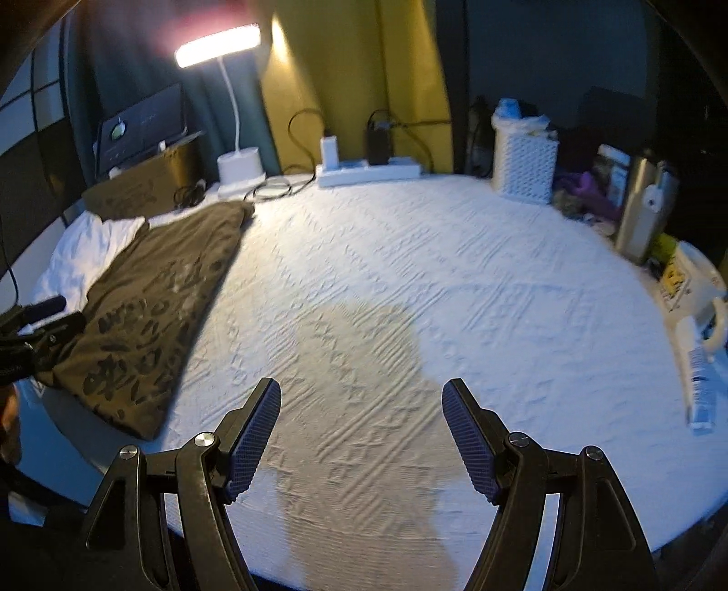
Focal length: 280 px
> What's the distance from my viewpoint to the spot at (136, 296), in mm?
222 mm
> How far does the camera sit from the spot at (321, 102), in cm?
41.7 cm
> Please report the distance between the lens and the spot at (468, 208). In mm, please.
331 mm
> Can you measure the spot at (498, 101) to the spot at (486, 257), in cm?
35.8 cm
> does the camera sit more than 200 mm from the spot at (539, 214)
yes
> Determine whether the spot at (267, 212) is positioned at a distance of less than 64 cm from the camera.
yes
